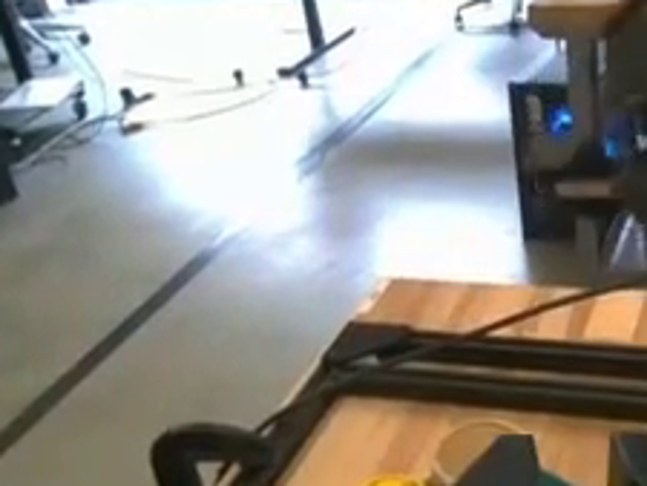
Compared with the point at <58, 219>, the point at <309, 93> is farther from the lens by 2.6 feet.
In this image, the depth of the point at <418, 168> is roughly 11.4 feet.
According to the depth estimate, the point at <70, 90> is 16.1 feet from the camera.
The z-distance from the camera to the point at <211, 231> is 10.9 feet.
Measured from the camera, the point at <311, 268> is 9.7 feet away.
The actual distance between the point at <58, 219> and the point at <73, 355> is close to 3.5 feet.
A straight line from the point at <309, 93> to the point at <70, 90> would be 4.0 feet long.
